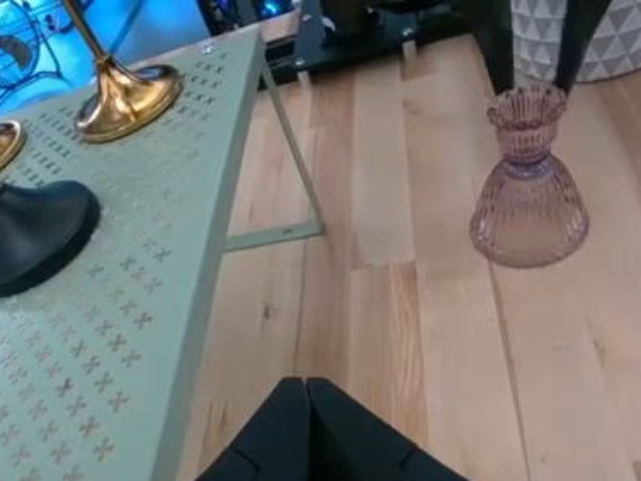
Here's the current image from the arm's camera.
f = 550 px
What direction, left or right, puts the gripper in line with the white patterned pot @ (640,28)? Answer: right
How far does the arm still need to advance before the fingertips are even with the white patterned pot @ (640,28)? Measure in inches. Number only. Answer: 13.4
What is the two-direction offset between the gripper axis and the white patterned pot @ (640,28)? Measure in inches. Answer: 10.3 to the right, 4.5 up
